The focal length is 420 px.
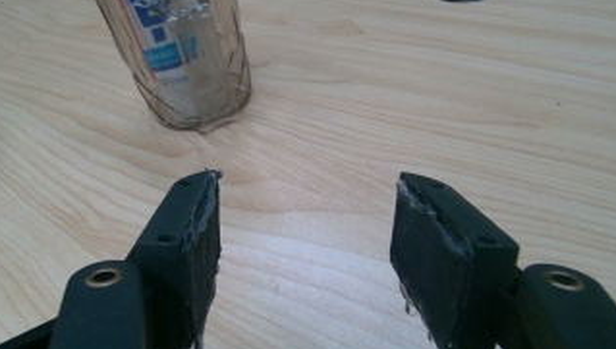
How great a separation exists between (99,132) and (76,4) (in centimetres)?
26.1

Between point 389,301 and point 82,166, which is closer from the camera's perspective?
point 389,301

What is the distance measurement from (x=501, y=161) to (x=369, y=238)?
0.082 m

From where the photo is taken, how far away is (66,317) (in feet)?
0.185

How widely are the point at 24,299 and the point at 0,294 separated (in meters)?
0.015

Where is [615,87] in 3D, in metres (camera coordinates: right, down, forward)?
(0.170, -0.048, 0.250)

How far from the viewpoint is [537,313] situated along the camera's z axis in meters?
0.065

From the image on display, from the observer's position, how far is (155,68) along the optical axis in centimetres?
22.9

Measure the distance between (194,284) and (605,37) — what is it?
31.5cm

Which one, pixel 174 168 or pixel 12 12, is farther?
pixel 12 12

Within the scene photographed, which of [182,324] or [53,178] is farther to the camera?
[53,178]

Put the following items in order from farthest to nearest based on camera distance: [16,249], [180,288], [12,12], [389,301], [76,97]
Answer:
[12,12], [76,97], [16,249], [389,301], [180,288]

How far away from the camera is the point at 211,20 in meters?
0.221

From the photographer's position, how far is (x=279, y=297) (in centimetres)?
17.5

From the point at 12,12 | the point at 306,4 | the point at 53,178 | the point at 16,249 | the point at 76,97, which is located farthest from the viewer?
the point at 12,12

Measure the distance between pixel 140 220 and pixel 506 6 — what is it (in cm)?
30.1

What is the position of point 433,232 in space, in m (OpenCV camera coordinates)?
(0.025, 0.012, 0.086)

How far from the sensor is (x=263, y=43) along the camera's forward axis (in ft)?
1.091

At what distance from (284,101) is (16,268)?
0.180m

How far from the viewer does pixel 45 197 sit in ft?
0.769

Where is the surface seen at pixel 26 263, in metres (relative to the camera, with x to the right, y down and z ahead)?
(-0.144, 0.045, 0.201)

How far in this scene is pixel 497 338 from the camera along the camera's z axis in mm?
76

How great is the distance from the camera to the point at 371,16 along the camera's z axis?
0.343m
